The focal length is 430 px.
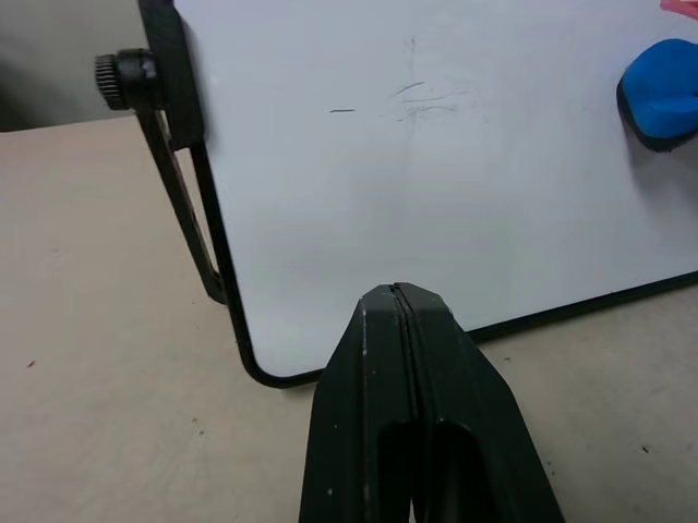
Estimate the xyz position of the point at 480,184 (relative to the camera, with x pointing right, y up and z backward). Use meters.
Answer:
(0.042, 0.025, -0.138)

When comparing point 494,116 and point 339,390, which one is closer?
point 339,390

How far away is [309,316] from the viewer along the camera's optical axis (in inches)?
5.52

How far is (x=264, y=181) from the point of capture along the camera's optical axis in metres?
0.123

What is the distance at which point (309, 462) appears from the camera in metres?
0.059

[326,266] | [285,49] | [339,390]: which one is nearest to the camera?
[339,390]

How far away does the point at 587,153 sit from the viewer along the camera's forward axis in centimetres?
14.3

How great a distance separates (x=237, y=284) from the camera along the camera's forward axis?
0.431ft

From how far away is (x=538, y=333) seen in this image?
6.54 inches

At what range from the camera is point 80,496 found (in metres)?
0.125

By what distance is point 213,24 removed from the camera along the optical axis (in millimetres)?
108

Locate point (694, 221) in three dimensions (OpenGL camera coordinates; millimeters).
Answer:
(136, 16, -168)

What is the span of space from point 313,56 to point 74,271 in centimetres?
18.2

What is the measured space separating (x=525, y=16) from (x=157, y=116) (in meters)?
0.109

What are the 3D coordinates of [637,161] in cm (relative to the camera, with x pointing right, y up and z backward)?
(10.1, 3.6, -15.0)

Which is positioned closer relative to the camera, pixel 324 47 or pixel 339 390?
pixel 339 390

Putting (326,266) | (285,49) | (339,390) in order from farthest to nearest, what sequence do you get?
(326,266) → (285,49) → (339,390)

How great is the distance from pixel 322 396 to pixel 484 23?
114 mm

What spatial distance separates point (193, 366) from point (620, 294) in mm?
170

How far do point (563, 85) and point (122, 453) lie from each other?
182mm

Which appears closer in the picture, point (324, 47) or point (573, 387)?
point (324, 47)

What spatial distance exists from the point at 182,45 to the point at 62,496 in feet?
0.436

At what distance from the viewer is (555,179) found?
0.144 metres
